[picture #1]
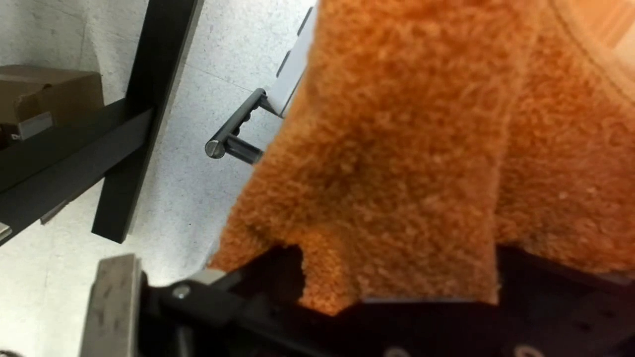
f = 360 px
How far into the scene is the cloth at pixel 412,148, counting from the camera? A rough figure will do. 10 cm
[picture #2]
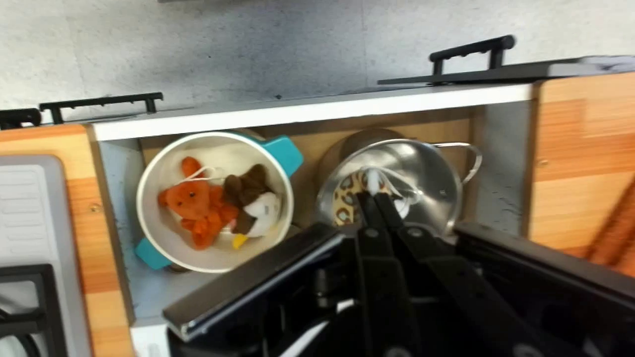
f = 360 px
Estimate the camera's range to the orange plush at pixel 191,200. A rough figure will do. 33 cm
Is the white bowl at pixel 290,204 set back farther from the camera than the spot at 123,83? No
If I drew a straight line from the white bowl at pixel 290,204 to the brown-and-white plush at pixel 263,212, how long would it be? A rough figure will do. 3 cm
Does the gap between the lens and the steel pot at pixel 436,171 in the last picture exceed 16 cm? Yes
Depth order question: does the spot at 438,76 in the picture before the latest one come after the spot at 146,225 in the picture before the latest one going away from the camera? No
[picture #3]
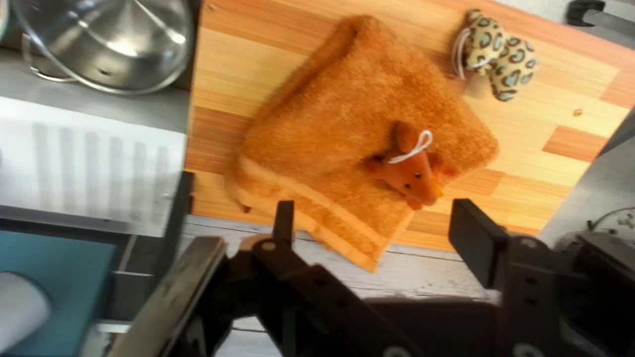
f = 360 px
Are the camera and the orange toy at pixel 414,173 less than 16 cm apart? No
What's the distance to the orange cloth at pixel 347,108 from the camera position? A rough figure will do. 29 cm
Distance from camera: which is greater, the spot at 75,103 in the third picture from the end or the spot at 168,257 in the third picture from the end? The spot at 168,257 in the third picture from the end
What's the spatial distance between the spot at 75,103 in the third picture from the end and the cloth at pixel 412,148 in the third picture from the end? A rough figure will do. 72 cm
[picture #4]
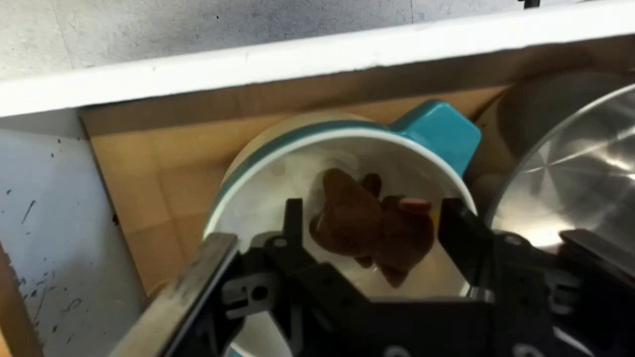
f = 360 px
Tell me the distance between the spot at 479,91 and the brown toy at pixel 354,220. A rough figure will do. 10 cm
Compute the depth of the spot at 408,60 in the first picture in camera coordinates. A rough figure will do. 9 cm
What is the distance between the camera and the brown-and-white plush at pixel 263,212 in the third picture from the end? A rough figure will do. 33 cm
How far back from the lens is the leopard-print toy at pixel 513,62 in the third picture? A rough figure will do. 28 cm
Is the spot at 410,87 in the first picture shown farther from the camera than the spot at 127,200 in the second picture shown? No
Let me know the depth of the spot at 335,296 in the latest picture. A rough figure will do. 9 cm
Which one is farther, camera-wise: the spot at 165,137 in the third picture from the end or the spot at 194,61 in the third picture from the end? The spot at 194,61 in the third picture from the end
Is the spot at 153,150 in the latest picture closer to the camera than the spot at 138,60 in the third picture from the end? Yes
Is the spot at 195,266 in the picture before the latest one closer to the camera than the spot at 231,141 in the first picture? Yes
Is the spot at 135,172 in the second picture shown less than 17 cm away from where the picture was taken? No
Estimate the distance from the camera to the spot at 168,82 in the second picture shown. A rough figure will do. 80 cm
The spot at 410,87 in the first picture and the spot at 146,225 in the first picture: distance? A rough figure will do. 86 cm
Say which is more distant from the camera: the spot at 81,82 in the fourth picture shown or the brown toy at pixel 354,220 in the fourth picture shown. The brown toy at pixel 354,220 in the fourth picture shown
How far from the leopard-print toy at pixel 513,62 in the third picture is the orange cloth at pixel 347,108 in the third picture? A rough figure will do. 13 cm
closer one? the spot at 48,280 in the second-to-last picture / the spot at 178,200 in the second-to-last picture The spot at 48,280 in the second-to-last picture
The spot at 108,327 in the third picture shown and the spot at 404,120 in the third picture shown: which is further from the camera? The spot at 404,120 in the third picture shown
